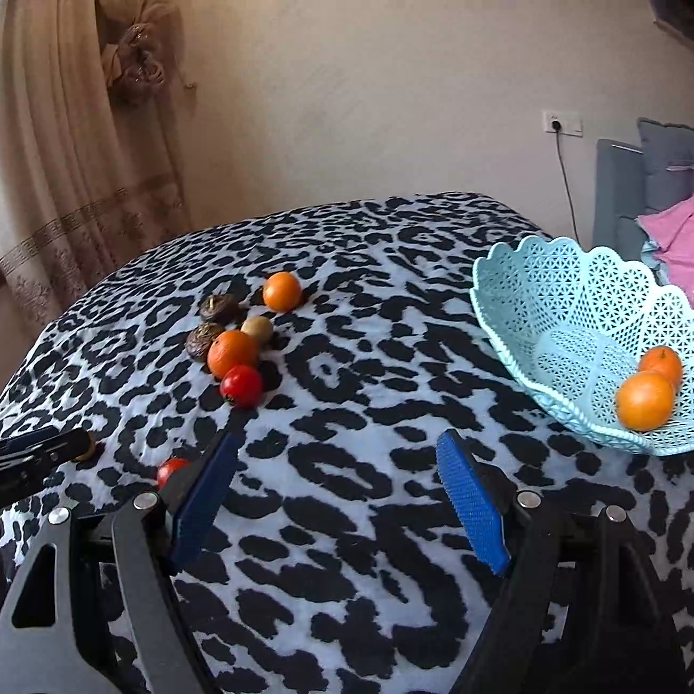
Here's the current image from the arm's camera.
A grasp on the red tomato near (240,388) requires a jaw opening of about 29 mm.
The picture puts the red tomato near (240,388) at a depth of 214 mm.
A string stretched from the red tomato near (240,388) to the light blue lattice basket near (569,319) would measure 268 mm.
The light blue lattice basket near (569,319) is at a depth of 225 mm.
